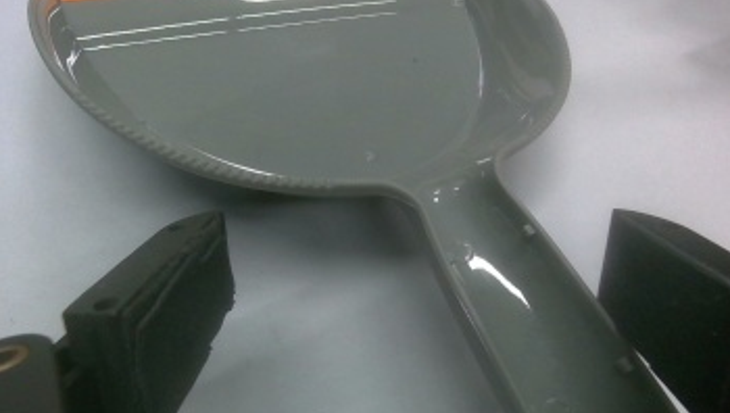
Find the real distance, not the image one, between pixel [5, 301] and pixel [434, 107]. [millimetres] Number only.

148

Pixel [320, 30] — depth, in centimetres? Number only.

19.0

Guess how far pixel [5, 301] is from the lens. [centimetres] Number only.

11.6

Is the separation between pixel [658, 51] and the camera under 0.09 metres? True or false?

false

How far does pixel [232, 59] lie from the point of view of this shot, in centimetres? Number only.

17.4

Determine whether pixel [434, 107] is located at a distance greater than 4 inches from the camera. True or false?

true

